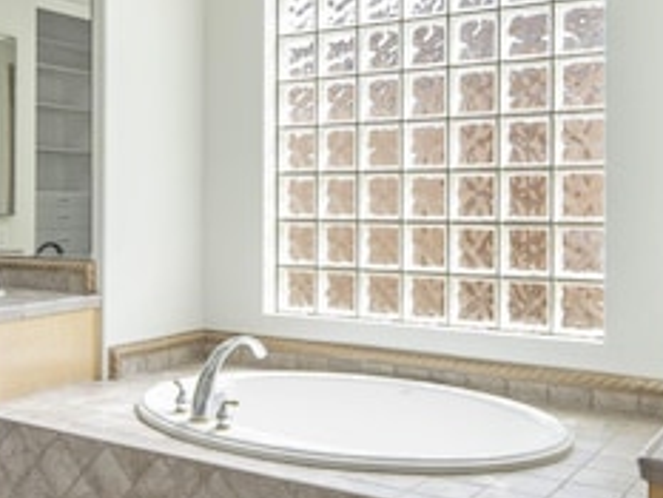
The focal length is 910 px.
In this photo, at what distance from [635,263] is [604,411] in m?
0.49

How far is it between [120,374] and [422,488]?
1.70 metres

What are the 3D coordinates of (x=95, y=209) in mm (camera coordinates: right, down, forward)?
(-921, -154, 3479)

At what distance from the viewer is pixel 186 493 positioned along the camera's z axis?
7.92 ft

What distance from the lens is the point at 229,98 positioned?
3.84m

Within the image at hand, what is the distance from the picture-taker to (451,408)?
10.1 ft

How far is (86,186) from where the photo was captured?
3511 millimetres

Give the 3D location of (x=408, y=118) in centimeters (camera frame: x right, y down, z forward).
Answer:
(28, -50, 349)

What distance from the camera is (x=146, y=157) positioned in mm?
3624

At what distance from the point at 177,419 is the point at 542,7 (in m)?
1.86

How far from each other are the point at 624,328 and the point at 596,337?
0.38 feet

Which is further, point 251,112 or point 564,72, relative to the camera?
point 251,112

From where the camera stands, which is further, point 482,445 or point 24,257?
point 24,257

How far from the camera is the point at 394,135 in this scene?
3.54 meters

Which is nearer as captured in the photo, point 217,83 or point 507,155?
point 507,155

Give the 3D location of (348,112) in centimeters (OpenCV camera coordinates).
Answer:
(6, -54, 363)

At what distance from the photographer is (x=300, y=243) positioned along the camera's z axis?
12.4ft

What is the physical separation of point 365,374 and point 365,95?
1.09 meters

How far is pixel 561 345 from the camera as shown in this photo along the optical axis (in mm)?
3114

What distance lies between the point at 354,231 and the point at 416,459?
146 cm

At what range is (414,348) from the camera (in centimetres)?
341
